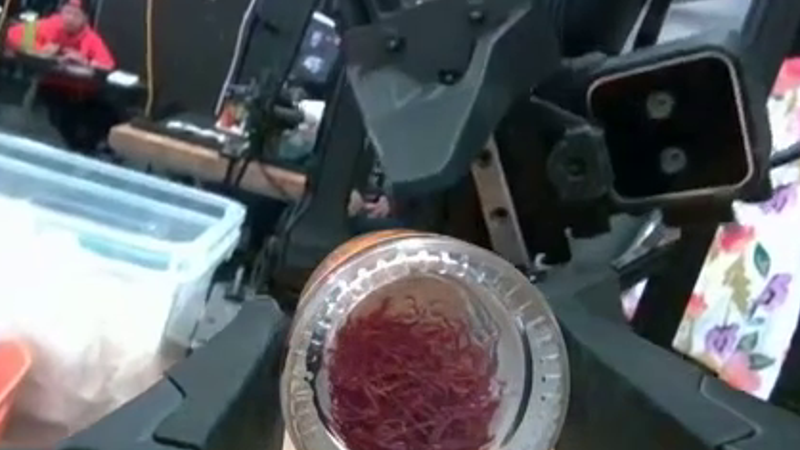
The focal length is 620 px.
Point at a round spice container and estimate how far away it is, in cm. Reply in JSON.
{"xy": [425, 374], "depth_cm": 8.8}
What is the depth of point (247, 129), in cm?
175.1
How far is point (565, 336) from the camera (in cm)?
9.0
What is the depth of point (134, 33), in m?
3.095
